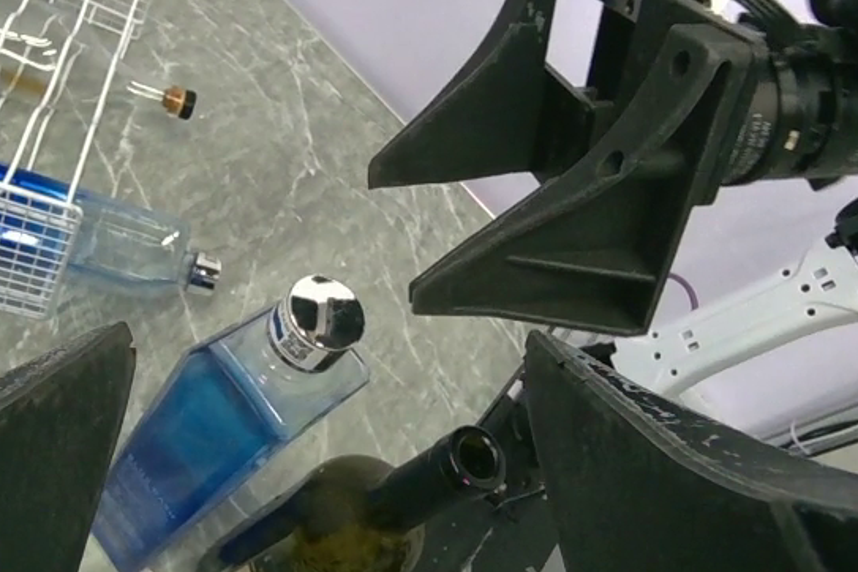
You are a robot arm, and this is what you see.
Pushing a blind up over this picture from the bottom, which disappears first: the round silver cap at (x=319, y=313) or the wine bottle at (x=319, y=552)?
the wine bottle
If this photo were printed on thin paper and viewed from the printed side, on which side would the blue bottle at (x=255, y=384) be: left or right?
left
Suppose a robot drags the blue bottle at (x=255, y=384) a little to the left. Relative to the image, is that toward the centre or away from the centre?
away from the centre
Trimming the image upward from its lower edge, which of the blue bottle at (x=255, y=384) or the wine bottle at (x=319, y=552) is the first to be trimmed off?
the wine bottle
